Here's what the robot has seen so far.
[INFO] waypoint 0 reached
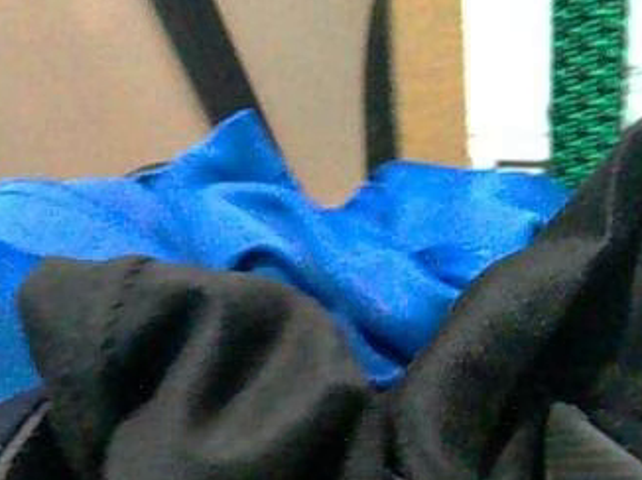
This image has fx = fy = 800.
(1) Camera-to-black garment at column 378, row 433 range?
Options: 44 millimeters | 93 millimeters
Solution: 93 millimeters
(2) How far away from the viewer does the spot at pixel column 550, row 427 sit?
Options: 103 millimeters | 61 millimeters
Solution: 103 millimeters
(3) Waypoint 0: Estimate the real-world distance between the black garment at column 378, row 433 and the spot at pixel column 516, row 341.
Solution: 20 millimeters
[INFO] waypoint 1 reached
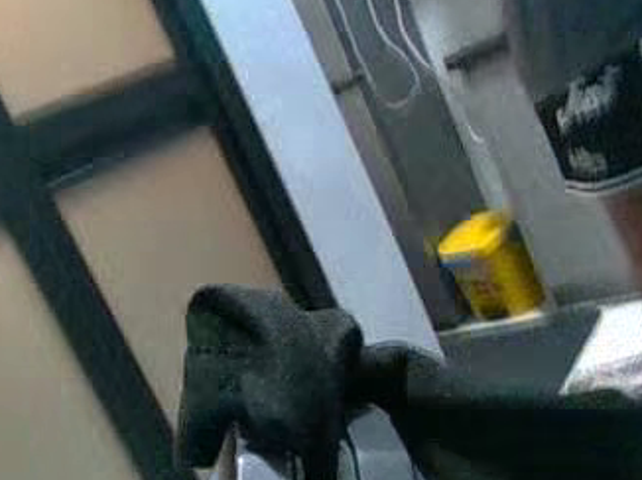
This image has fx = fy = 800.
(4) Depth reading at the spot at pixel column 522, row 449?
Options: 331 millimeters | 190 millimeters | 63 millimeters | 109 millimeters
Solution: 109 millimeters
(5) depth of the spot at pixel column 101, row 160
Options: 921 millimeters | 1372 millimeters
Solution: 921 millimeters
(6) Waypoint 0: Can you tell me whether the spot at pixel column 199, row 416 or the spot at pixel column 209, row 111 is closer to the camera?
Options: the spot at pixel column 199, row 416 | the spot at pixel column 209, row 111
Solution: the spot at pixel column 199, row 416
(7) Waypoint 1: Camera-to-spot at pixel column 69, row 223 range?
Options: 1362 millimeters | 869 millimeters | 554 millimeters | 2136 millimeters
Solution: 869 millimeters
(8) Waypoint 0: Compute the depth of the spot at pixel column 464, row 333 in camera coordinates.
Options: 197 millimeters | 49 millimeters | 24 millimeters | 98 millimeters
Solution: 98 millimeters
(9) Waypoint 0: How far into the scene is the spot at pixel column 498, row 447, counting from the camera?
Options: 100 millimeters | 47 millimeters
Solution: 100 millimeters
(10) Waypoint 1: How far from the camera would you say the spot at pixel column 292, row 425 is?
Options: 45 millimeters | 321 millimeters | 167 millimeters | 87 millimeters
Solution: 87 millimeters
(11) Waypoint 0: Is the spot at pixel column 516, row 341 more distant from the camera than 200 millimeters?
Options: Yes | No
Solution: No
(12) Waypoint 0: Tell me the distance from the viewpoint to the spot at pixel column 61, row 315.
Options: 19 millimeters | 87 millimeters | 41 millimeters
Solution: 87 millimeters
